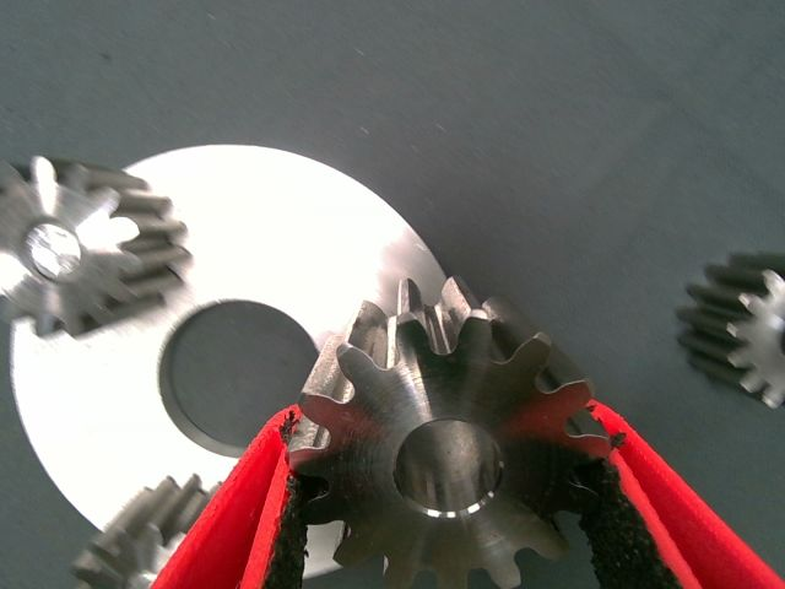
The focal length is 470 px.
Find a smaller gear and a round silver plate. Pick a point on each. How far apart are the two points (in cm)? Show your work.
Smaller gear: at (734, 340), depth ≈ 13.1 cm
Round silver plate: at (290, 236), depth ≈ 13.6 cm
Gap across the image ≈ 12.9 cm
Depth gap = 13.6 − 13.1 = 0.5 cm
Straight-line distance = √(gap across the image² + depth gap²) = √(12.9² + 0.5²) = 12.9 cm
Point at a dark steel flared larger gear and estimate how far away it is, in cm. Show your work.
Position in the image: (445, 457)
Edges: (310, 376), (572, 511)
Size in pixels = √((572 − 310)² + (511 − 376)²) = 295 px
Physical size ≈ 4.7 cm
Distance = focal length × physical size ÷ size in pixels = 470 × 4.7 ÷ 295 = 7.5 cm
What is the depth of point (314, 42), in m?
0.137
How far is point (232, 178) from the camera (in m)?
0.134
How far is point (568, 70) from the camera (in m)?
0.140
